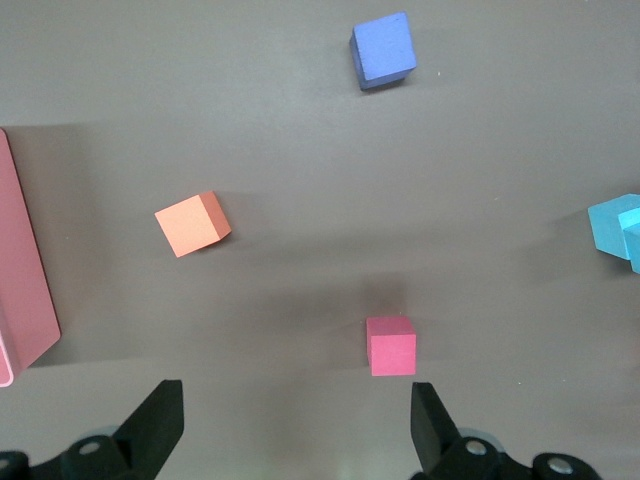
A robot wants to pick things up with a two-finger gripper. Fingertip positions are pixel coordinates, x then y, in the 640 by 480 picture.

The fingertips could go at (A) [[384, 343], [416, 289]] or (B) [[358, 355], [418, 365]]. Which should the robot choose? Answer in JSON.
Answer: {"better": "B", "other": "finger_hits_object"}

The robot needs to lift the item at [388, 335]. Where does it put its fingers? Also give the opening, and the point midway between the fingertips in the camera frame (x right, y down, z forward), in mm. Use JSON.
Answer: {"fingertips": [[361, 345], [417, 343]], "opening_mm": 78, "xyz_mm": [91, 138, 533]}

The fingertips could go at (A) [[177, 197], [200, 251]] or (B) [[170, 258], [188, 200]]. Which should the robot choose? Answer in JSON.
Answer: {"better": "A", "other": "finger_hits_object"}

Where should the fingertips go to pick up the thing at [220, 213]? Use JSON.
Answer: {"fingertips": [[164, 204], [227, 240]]}

